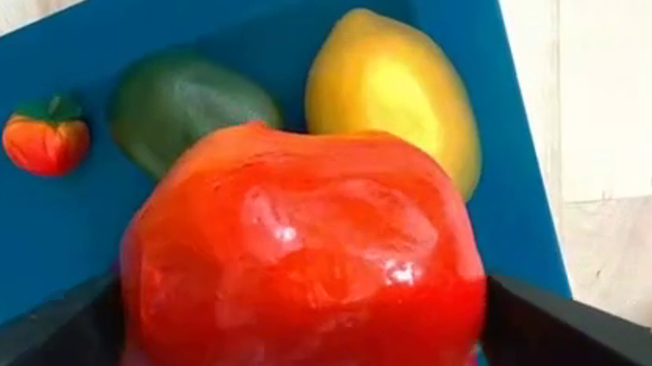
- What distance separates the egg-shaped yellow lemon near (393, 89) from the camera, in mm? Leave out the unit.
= 164
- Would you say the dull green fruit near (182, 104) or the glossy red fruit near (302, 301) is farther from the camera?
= dull green fruit
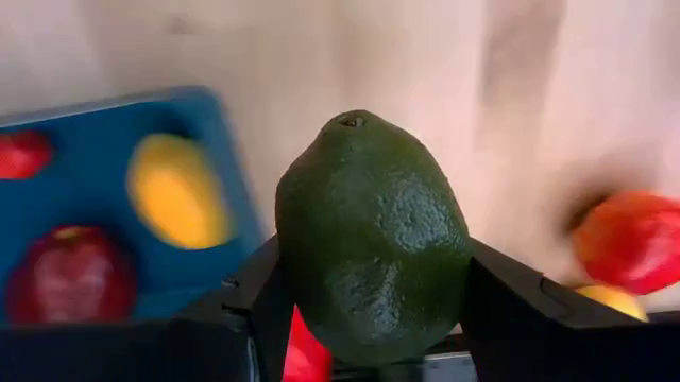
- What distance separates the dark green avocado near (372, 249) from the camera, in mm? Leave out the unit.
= 74
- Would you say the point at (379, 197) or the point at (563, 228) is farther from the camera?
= point at (563, 228)
